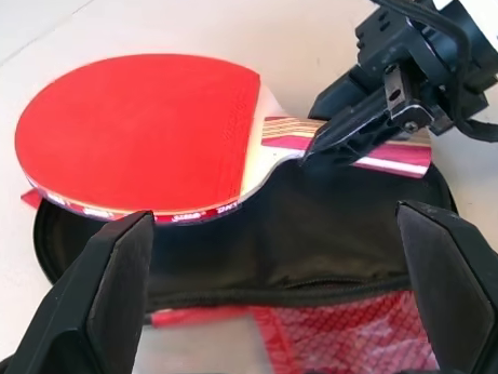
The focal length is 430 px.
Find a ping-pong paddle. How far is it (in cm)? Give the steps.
Pixel: (176, 136)
Edges: (16, 132), (308, 143)
Apparent size = √((308 − 16)² + (143 − 132)²) = 292 px
Physical size ≈ 16.5 cm
Depth = focal length × physical size / apparent size = 430 × 16.5 / 292 = 24.3 cm
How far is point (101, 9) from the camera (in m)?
0.46
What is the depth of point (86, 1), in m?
0.47
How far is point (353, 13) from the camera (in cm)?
43.0
